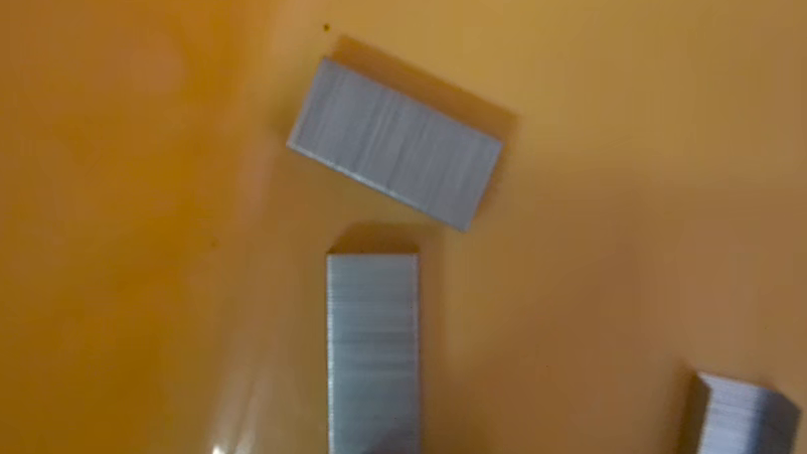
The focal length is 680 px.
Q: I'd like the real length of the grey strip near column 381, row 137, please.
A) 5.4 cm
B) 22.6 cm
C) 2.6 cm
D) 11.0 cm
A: C) 2.6 cm
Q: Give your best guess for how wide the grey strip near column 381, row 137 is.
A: 1.2 cm.
